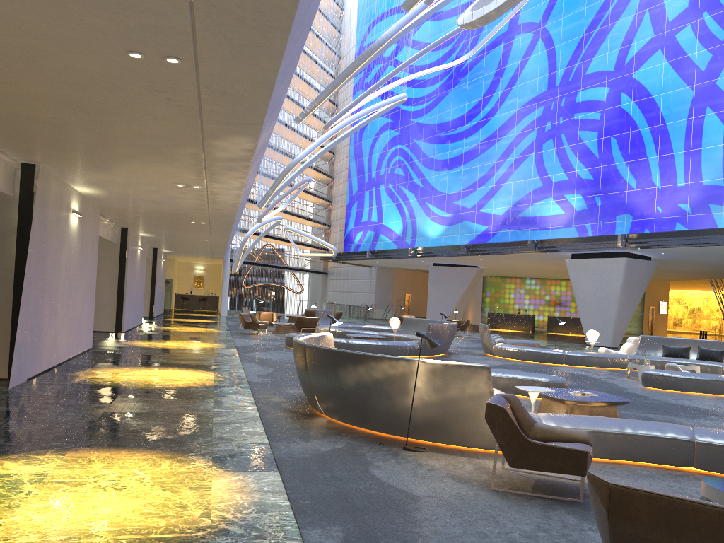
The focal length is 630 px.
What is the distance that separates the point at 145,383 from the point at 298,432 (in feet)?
13.5

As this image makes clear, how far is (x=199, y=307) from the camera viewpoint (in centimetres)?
4358

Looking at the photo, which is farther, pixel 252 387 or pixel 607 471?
pixel 252 387

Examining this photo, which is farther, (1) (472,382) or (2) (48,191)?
(2) (48,191)

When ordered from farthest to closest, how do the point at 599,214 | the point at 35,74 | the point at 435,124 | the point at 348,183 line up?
the point at 348,183, the point at 435,124, the point at 599,214, the point at 35,74

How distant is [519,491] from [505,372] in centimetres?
596

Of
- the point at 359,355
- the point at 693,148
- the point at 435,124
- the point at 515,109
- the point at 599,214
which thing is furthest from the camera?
the point at 435,124

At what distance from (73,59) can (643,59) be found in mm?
26860

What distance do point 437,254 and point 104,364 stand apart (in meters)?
25.2

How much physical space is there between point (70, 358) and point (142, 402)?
5.19 meters

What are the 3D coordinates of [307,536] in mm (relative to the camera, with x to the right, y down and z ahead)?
(-365, 1642, 4229)

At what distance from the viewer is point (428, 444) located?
7.13 metres

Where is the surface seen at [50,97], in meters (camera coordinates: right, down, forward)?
(-3.12, -1.96, 6.28)

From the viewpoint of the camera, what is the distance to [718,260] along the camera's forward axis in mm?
26928

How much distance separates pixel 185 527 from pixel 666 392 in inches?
462

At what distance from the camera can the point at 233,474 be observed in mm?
5562

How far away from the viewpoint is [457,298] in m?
40.6

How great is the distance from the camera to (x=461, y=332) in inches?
1328

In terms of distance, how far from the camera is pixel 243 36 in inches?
177

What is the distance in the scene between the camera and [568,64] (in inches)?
1182

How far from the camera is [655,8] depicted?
26124 millimetres

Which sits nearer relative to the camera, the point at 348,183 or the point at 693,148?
the point at 693,148

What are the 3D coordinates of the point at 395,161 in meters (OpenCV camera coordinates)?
(2.29, -8.96, 42.73)
